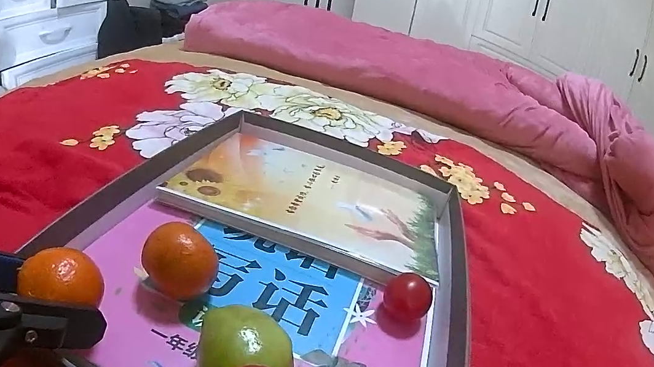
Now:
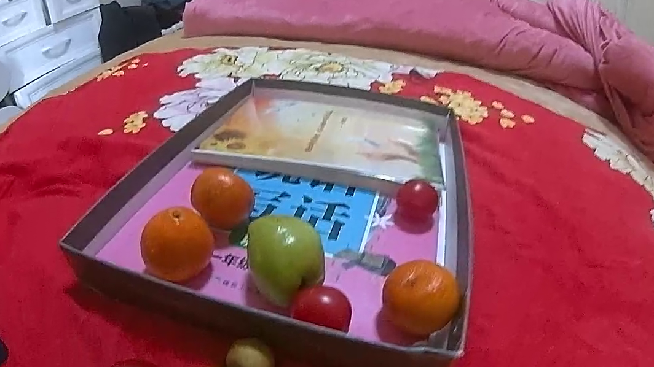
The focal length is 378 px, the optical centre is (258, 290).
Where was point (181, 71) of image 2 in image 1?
[169, 87]
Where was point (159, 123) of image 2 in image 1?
[130, 144]
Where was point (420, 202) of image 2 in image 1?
[412, 303]
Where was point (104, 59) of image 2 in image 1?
[98, 55]
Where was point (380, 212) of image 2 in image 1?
[362, 305]
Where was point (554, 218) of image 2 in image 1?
[548, 330]
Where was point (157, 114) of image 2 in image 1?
[130, 132]
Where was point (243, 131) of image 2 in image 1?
[220, 172]
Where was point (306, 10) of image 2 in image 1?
[314, 46]
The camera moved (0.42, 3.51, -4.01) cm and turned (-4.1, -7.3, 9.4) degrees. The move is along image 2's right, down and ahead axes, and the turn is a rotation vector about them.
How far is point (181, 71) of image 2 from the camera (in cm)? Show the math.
Match in image 1: (169, 87)
Lens distortion: too large to triangulate
Depth: about 46.9 cm
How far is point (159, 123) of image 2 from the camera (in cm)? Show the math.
Match in image 1: (130, 144)
Lens distortion: too large to triangulate
Depth: about 35.8 cm
